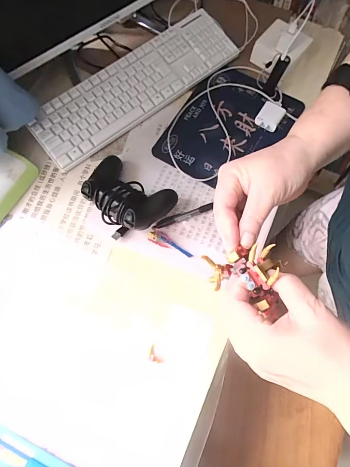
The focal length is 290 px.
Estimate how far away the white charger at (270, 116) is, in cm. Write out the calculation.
Edge pixels: (277, 104), (262, 128)
True size ≈ 5.4 cm
Size in the image = √((277 - 262)² + (128 - 104)²) = 28 px
Distance from the camera = focal length · true size / size in the image = 290 · 5.4 / 28 = 55.9 cm
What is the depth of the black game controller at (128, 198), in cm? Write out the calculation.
Edge pixels: (91, 173), (164, 216)
True size ≈ 14.1 cm
Size in the image = √((164 - 91)² + (216 - 173)²) = 85 px
Distance from the camera = focal length · true size / size in the image = 290 · 14.1 / 85 = 48.1 cm
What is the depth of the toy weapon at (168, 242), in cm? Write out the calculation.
Edge pixels: (148, 237), (193, 256)
True size ≈ 8.2 cm
Size in the image = √((193 - 148)² + (256 - 237)²) = 49 px
Distance from the camera = focal length · true size / size in the image = 290 · 8.2 / 49 = 48.5 cm
